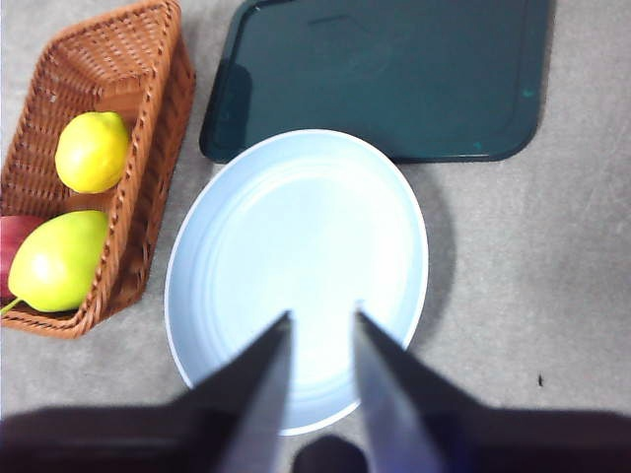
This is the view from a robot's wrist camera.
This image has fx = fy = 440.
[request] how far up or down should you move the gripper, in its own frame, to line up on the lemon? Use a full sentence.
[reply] The gripper's vertical error to the lemon, expressed in its own frame, is 0.3 cm up.
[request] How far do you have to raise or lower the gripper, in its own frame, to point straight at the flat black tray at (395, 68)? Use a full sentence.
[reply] The up/down offset of the flat black tray at (395, 68) from the tool axis, in the gripper's own frame, is 6.8 cm up.
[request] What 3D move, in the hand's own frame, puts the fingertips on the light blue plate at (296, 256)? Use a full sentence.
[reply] Measured from the fingertips in the gripper's frame, the light blue plate at (296, 256) lies 2.0 cm to the left, 5.7 cm down and 18.6 cm forward.
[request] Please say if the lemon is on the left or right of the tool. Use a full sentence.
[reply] The lemon lies to the gripper's left.
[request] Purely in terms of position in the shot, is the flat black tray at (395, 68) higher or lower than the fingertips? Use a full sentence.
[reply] The flat black tray at (395, 68) is higher in the shot.
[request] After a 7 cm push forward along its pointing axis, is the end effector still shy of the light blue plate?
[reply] Yes.
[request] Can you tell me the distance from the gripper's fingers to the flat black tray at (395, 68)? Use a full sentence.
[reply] From the fingertips, the distance to the flat black tray comes to 25.1 cm.
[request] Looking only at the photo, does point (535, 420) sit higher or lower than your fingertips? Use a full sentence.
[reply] In the photo, point (535, 420) appears lower than the fingertips.
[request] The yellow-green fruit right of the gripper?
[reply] No.
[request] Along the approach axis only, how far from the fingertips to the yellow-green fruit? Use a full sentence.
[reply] In the pointing direction, the distance still to close between the jaws and the yellow-green fruit is 19.2 cm.
